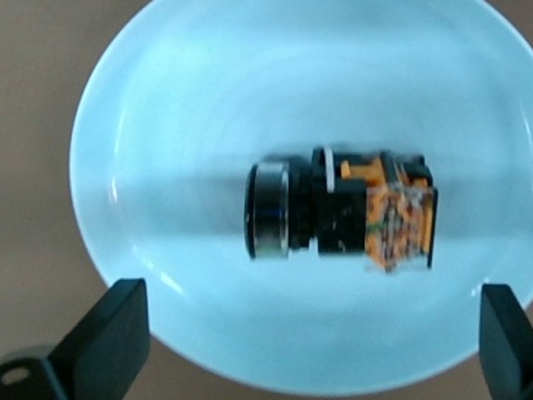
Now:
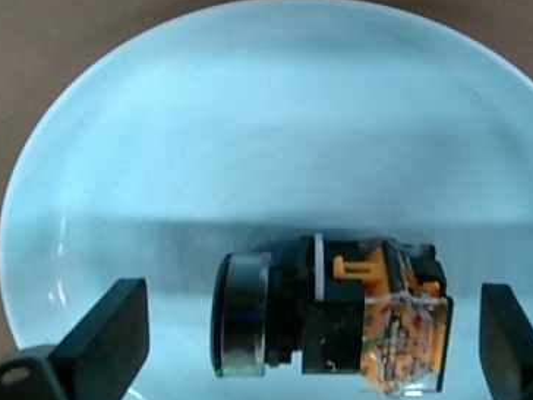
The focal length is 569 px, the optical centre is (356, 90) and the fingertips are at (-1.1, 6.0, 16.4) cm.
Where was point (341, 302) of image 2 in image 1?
[348, 192]
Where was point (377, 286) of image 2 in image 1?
[376, 183]
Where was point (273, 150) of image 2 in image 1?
[290, 78]
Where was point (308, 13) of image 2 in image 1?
out of view
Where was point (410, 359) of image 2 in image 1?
[405, 241]
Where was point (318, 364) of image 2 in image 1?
[331, 245]
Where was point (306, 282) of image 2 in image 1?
[320, 178]
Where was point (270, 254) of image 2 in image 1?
[288, 162]
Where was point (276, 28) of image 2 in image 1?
out of view
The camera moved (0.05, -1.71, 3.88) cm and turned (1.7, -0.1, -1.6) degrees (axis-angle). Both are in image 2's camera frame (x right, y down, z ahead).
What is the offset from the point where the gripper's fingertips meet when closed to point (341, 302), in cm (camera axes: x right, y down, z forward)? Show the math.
Same point in image 1: (348, 192)
Lens distortion: small
Without the rotation = (348, 192) rotated by (-1.7, 0.1, 1.6) degrees = (346, 209)
Parallax in y = 209 - 302 = -93 px
Pixels from centre = 209 - 90 = 119 px
Depth = (focal length * move down - pixels from centre * move ahead) / parallax = (569 * (-1.71) - 119 * 3.88) / (-93) = (-972.99 - 461.72) / (-93) = -1434.71 / (-93) = 15.4 cm
Right of the camera = (x - centre x) * depth / focal length = (341 - 356) * 15.4 / 569 = -0.4 cm
Down from the camera = (y - centre y) * depth / focal length = (302 - 90) * 15.4 / 569 = 5.7 cm
Offset = (right, down, depth) - fingertips = (-0.4, 5.7, 15.4) - (-1.1, 6.0, 16.4) = (0.7, -0.3, -1.0) cm
Between the fingers? yes
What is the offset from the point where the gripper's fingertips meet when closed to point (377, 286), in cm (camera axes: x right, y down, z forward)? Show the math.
Same point in image 1: (376, 183)
Lens distortion: small
Without the rotation = (376, 183) rotated by (-1.7, 0.1, 1.6) degrees = (374, 201)
Parallax in y = 201 - 286 = -85 px
Pixels from centre = 201 - 90 = 111 px
Depth = (focal length * move down - pixels from centre * move ahead) / parallax = (569 * (-1.71) - 111 * 3.88) / (-85) = (-972.99 - 430.68) / (-85) = -1403.67 / (-85) = 16.5 cm
Right of the camera = (x - centre x) * depth / focal length = (377 - 356) * 16.5 / 569 = 0.6 cm
Down from the camera = (y - centre y) * depth / focal length = (286 - 90) * 16.5 / 569 = 5.7 cm
Offset = (right, down, depth) - fingertips = (0.6, 5.7, 16.5) - (-1.1, 6.0, 16.4) = (1.7, -0.3, 0.1) cm
Between the fingers? yes
